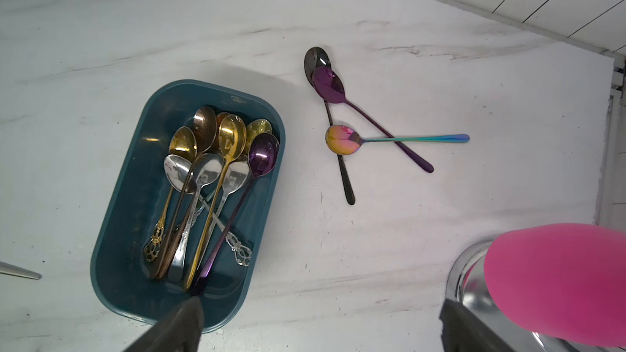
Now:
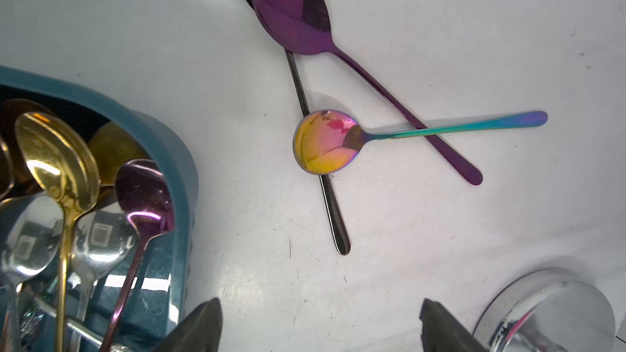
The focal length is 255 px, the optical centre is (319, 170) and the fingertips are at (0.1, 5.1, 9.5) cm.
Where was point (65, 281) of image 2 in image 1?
[217, 193]
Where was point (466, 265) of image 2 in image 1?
[433, 226]
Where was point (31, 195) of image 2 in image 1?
[214, 153]
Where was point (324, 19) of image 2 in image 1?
[341, 89]
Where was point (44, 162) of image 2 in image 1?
[228, 129]
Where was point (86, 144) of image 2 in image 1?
[245, 126]
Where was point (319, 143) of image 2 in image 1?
[337, 136]
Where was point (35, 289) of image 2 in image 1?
[204, 197]
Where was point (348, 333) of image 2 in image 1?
[354, 262]
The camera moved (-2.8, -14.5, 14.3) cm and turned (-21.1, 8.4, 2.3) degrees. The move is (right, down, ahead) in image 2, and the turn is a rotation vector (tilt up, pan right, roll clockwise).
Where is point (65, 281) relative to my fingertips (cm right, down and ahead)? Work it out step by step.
In image 1: (217, 193)
Lens distortion: small
With the camera's turn undone = (217, 193) rotated by (21.1, -8.4, -2.3) degrees = (165, 101)
Shift in y = 101 - 281 = -180 px
Pixels from centre = 101 - 170 = -69 px
Depth = (focal length × move down - pixels from centre × move ahead) / shift = (255 × (-14.5) - (-69) × 14.3) / (-180) = (-3697.5 - (-986.7)) / (-180) = -2710.8 / (-180) = 15.1 cm
Right of the camera ≈ -15.1 cm
Down from the camera ≈ 6.1 cm
Offset = (right, down, depth) - fingertips = (-15.1, 6.1, 15.1) - (0.1, 5.1, 9.5) = (-15.2, 1.0, 5.6) cm
Between the fingers? no
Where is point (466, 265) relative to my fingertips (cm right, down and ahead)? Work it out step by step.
In image 1: (433, 226)
Lens distortion: small
With the camera's turn undone = (433, 226) rotated by (21.1, -8.4, -2.3) degrees = (390, 127)
Shift in y = 127 - 265 = -138 px
Pixels from centre = 127 - 170 = -43 px
Depth = (focal length × move down - pixels from centre × move ahead) / shift = (255 × (-14.5) - (-43) × 14.3) / (-138) = (-3697.5 - (-614.9)) / (-138) = -3082.6 / (-138) = 22.3 cm
Right of the camera ≈ 12.9 cm
Down from the camera ≈ 7.7 cm
Offset = (right, down, depth) - fingertips = (12.9, 7.7, 22.3) - (0.1, 5.1, 9.5) = (12.8, 2.6, 12.8) cm
Between the fingers? no
